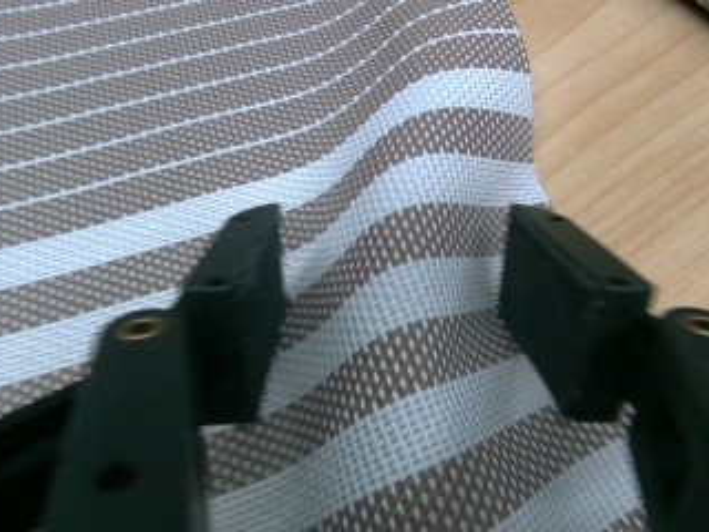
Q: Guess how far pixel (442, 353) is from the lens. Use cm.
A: about 9.6 cm
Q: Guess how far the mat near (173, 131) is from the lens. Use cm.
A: about 13.3 cm
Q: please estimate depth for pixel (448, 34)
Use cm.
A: about 12.8 cm
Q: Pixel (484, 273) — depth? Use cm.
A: about 10.3 cm
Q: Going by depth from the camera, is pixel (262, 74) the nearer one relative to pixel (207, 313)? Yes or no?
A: no
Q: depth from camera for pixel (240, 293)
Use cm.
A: about 7.5 cm
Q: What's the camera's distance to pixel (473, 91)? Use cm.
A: about 11.9 cm
